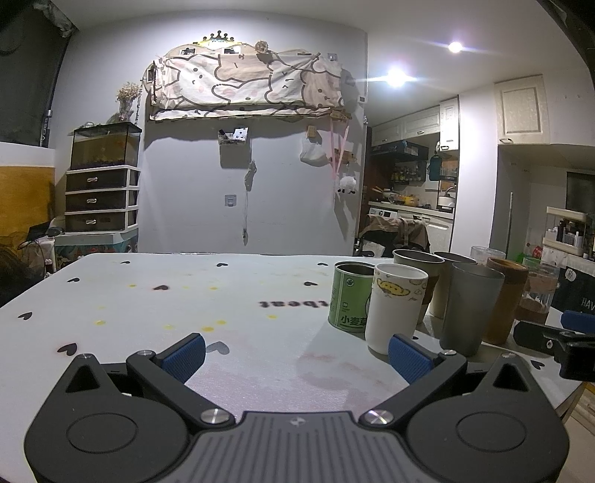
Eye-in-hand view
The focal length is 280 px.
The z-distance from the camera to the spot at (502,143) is 133 cm.
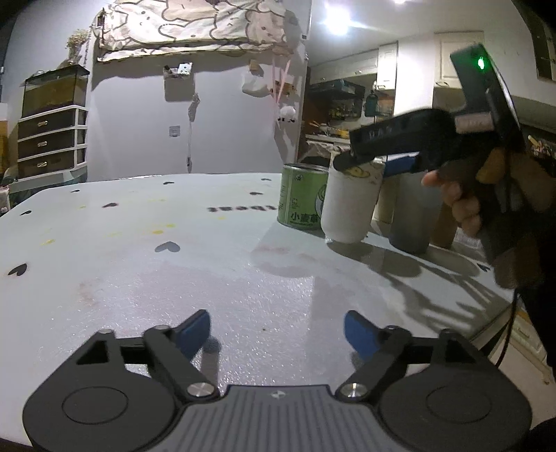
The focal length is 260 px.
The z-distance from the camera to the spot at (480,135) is 12 cm.
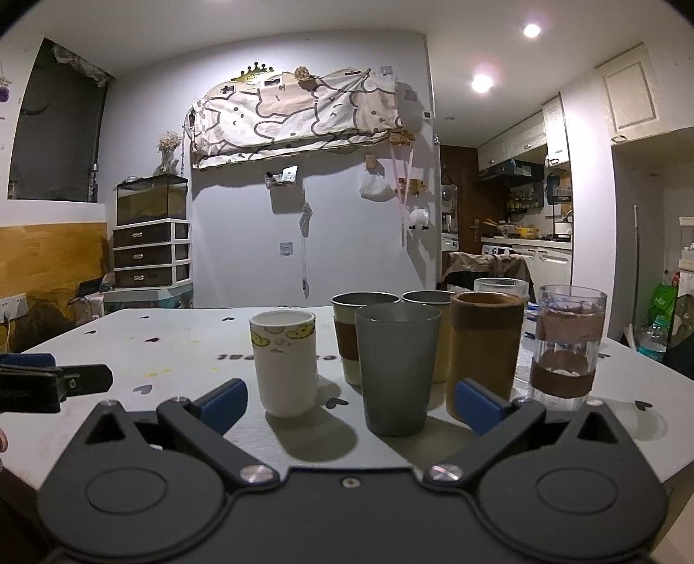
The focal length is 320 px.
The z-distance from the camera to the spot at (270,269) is 137 cm.
